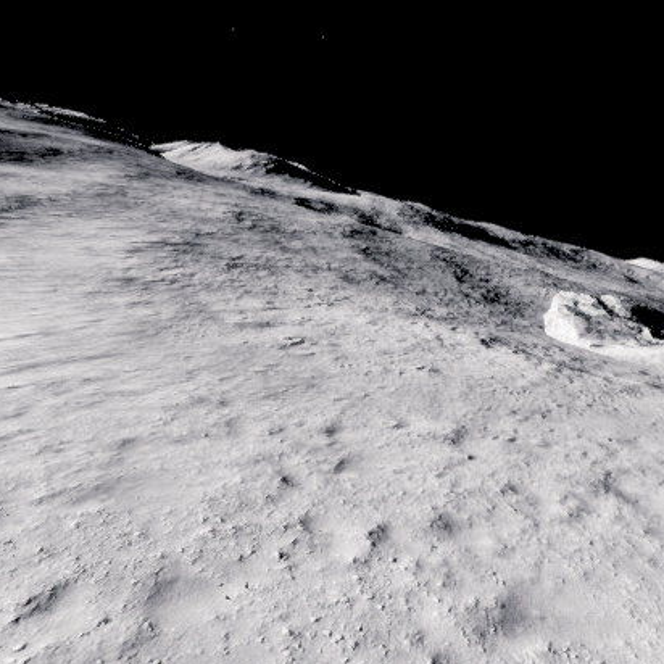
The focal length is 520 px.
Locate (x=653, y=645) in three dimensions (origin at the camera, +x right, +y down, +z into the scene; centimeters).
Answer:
(356, 342, 598)

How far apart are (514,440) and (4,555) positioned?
32.9ft

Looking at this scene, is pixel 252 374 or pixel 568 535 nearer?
pixel 568 535

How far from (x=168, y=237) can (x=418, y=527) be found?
5278 cm

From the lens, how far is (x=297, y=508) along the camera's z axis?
8.23 meters

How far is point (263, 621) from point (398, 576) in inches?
71.9

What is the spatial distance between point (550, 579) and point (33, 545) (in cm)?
653

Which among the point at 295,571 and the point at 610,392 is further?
the point at 610,392

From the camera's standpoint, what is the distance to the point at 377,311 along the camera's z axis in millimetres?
37023

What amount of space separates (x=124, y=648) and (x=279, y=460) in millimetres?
4668

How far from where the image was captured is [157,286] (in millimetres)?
33599

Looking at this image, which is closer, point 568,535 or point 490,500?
point 568,535

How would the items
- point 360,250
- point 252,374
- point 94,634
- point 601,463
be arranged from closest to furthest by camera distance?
point 94,634, point 601,463, point 252,374, point 360,250

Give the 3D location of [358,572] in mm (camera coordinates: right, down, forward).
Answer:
(352, 2957, 6820)

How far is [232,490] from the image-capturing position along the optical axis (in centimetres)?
859

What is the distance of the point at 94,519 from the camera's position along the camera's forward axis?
7.44m

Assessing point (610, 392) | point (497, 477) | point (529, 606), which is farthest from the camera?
point (610, 392)

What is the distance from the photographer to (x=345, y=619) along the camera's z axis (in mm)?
6000

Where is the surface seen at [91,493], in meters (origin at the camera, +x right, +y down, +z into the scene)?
(-3.52, 2.32, 8.08)

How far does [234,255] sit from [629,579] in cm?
4935

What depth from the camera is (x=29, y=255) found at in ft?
126

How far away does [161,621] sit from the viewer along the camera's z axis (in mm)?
5756

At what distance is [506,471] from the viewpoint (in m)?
10.5
